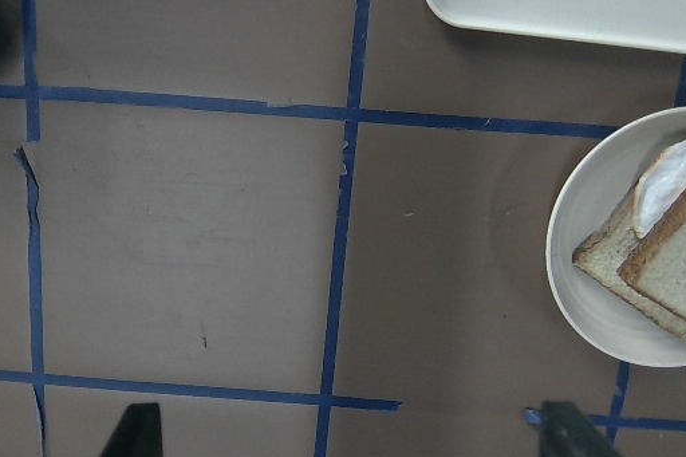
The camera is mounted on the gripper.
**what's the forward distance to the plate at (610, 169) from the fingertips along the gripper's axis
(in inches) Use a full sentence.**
The remaining forward travel before the fingers are even with the plate at (610, 169) is 12.3 in.

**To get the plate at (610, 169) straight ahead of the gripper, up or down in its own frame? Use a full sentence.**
For pointing at the plate at (610, 169), the required vertical shift in the gripper frame is up.

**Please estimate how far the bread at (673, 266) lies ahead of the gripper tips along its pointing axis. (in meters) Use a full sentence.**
The remaining forward travel before the fingers are even with the bread at (673, 266) is 0.276 m.

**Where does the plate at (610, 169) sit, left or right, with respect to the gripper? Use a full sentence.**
To center on the plate at (610, 169), the arm must translate right.

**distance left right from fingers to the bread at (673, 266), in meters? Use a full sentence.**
The lateral offset of the bread at (673, 266) from the gripper fingertips is 0.249 m right.

